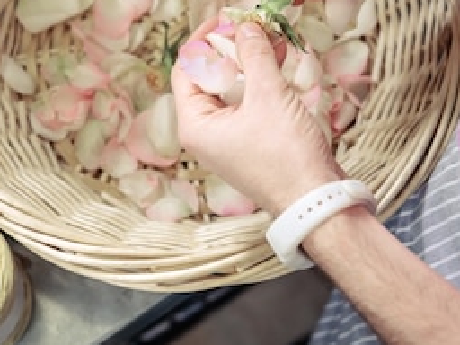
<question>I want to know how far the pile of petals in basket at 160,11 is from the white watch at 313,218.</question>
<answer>approximately 328 mm</answer>
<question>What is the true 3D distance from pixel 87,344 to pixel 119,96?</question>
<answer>approximately 205 mm</answer>
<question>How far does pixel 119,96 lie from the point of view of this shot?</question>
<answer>approximately 1046 mm</answer>
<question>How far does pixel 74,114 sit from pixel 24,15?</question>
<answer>approximately 103 mm</answer>
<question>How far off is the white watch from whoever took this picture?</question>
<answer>approximately 798 mm</answer>
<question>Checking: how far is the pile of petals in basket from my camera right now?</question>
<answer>approximately 1081 mm</answer>
